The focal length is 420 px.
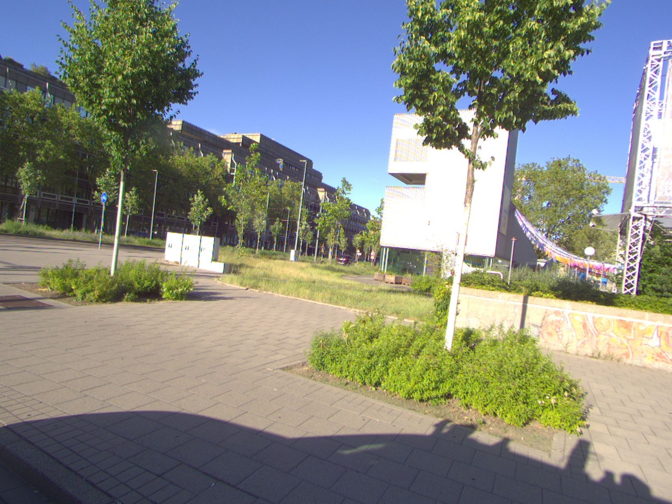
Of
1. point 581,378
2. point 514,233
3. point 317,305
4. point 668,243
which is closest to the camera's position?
point 581,378

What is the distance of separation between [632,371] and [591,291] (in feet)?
21.2

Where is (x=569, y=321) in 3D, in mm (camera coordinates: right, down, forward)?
(4415, 1262, 7836)

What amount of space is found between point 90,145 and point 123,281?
55.3 metres

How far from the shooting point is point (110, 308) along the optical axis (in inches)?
285

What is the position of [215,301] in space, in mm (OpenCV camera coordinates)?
(-2609, 1036, 9109)

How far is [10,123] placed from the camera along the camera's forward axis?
5102 centimetres

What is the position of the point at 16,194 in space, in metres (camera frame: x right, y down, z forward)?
(-44.92, -7.77, 59.80)

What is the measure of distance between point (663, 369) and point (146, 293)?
9679 millimetres

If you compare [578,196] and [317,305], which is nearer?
[317,305]

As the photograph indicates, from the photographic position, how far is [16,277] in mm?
9603

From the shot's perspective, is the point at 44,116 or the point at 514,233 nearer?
the point at 514,233

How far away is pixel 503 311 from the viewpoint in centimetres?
844

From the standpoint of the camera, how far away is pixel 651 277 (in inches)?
537

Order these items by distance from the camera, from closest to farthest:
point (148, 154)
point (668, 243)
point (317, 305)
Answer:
point (148, 154) → point (317, 305) → point (668, 243)

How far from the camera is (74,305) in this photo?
23.9ft

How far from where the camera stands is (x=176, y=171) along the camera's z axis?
2770 inches

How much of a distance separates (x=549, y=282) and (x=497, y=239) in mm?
17605

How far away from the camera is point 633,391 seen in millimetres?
5534

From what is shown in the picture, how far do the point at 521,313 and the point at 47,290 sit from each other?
9.42 meters

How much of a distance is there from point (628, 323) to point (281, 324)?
20.3 ft

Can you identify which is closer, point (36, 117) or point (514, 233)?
point (514, 233)

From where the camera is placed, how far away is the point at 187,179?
74.4 meters
